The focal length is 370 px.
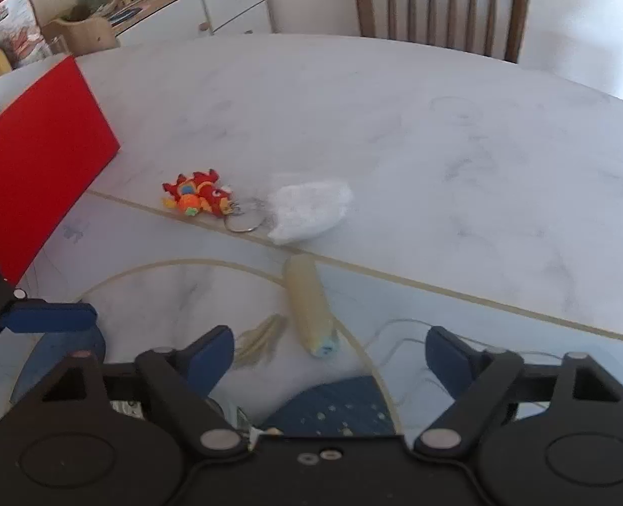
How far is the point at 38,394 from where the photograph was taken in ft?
0.21

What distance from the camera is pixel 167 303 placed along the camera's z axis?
0.21 metres

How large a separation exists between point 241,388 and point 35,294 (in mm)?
188

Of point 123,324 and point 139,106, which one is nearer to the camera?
point 123,324

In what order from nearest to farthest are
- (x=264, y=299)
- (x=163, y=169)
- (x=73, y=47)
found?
(x=264, y=299) < (x=163, y=169) < (x=73, y=47)

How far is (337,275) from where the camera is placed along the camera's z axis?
201mm

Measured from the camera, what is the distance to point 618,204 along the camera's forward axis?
7.70 inches

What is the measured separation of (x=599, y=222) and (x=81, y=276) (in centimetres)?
35.5

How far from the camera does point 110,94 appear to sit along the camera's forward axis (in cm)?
41.6

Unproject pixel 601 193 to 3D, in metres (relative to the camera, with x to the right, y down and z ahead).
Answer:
(0.204, -0.041, 0.204)

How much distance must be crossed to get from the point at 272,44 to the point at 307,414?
0.41m

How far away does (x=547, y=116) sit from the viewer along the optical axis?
0.848 feet

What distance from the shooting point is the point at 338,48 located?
1.213 ft

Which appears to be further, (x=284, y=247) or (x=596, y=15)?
(x=596, y=15)

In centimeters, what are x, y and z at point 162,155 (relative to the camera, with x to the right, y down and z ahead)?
(-12.9, -8.2, 29.6)

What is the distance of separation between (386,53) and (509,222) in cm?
24.5

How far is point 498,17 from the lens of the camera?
2.353 ft

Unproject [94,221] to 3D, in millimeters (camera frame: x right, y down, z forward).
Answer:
(-173, -24, 261)

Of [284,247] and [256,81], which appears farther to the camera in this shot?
[256,81]

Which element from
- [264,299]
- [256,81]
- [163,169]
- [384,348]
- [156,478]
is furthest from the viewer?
[256,81]

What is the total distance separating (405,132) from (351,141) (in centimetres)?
4.2

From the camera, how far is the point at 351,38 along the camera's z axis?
1.256 feet

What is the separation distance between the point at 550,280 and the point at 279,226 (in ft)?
0.50
